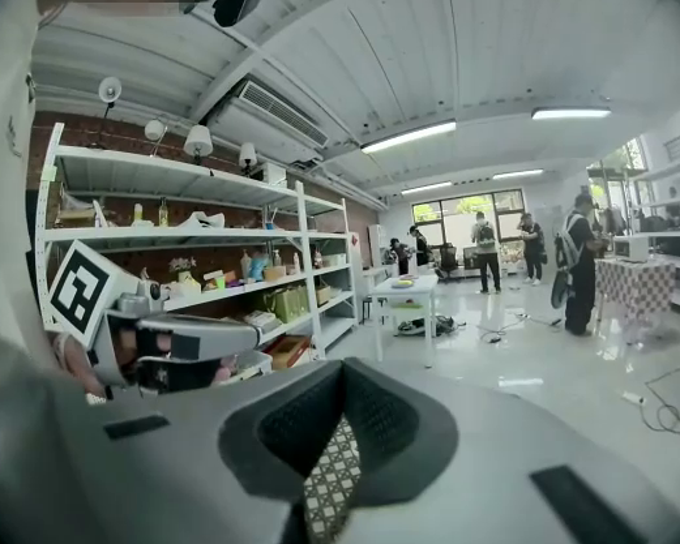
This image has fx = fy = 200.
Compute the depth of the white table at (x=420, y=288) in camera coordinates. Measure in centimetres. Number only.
170.5
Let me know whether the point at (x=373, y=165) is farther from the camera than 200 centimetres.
yep
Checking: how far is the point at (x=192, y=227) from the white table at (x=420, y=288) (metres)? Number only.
1.876
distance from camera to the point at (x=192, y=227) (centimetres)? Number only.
112.5
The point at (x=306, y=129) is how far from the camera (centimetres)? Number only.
189.4
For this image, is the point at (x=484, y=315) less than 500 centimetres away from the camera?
yep
